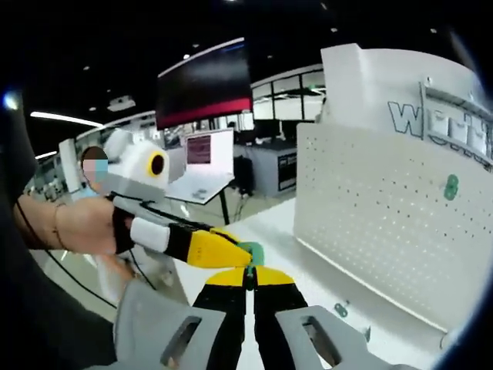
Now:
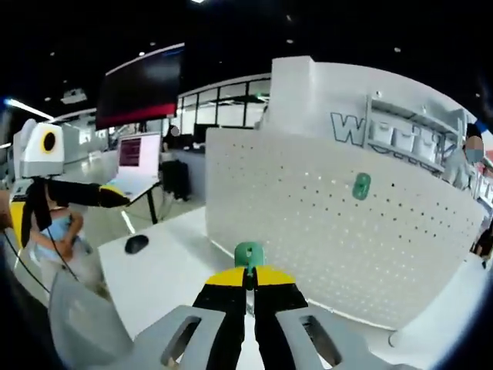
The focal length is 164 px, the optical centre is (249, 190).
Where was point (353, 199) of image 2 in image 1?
[444, 199]
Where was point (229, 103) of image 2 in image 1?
[283, 97]
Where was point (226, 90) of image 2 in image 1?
[280, 84]
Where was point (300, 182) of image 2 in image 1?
[403, 181]
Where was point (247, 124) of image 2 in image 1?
[306, 117]
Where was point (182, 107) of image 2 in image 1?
hidden
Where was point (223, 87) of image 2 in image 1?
[275, 81]
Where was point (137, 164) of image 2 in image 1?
[209, 161]
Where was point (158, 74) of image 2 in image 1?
[223, 69]
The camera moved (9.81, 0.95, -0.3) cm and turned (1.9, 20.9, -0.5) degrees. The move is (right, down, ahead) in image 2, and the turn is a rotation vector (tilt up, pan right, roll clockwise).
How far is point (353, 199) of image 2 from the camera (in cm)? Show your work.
In image 1: (444, 199)
Lens distortion: too large to triangulate
Estimated depth ~ 23.1 cm
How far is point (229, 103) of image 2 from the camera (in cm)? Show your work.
In image 1: (283, 97)
Lens distortion: too large to triangulate
Estimated depth ~ 400.2 cm
